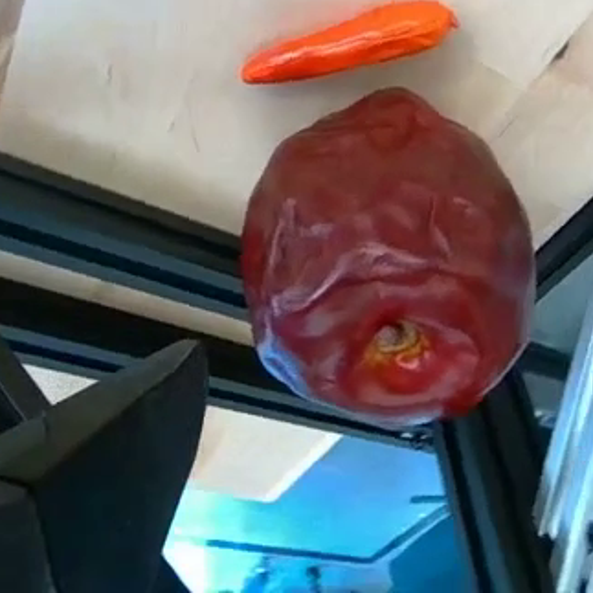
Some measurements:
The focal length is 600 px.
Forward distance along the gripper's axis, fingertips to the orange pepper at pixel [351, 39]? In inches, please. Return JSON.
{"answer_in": 3}
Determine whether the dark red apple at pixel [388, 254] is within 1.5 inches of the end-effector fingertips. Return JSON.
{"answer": true}
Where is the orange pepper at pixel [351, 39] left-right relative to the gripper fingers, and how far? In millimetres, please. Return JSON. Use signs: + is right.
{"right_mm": -11}
